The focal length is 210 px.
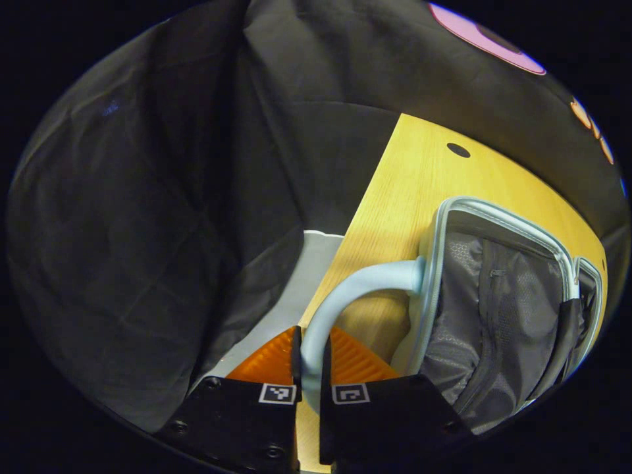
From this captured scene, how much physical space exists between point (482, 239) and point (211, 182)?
0.532 metres

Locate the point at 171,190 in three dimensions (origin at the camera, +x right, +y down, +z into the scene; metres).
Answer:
(-0.293, -0.109, 0.346)

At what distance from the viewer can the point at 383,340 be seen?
0.151 metres

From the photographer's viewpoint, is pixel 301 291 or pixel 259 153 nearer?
pixel 259 153

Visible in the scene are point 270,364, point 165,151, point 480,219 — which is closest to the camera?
point 270,364

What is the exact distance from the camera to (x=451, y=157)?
33.1cm

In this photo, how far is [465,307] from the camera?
0.462 ft

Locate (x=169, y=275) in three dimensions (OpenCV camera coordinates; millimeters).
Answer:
(-328, 97, 382)

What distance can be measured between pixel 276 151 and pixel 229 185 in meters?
0.211

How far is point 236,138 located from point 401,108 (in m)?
0.439

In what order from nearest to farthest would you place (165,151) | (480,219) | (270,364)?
(270,364) < (480,219) < (165,151)

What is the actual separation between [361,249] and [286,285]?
2.451 feet

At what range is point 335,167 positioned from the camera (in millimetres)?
672

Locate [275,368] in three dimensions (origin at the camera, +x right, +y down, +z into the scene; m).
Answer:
(-0.019, 0.070, 0.080)

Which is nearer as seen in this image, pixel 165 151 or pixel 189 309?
pixel 165 151

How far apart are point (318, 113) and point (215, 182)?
1.172ft

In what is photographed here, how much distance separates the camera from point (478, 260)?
16.5cm

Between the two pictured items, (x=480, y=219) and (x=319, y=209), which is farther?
(x=319, y=209)

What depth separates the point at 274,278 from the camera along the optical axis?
32.54 inches

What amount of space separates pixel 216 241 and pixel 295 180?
384mm

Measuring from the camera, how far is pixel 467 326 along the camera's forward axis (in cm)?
13.0

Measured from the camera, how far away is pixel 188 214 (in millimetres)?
411

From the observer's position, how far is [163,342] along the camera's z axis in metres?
0.363
